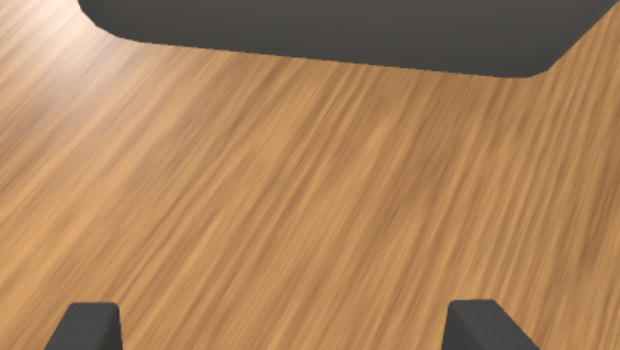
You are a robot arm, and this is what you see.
(1) How far is it from the fingertips to the spot at x=511, y=268? Answer in m. Format: JSON
Solution: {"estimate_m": 0.083}
(2) Seen from my wrist camera, is the spot at x=539, y=215 above or below my line, and how far? Answer in m. Format: JSON Positive means up.
Solution: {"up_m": 0.008}
(3) Is the spot at x=539, y=215 found on the right side of the jaws from the camera's view? Format: JSON
Solution: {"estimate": true}
(4) How far must the jaws travel forward to reach the level of the spot at x=539, y=215? Answer in m. Format: JSON
Solution: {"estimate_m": 0.054}
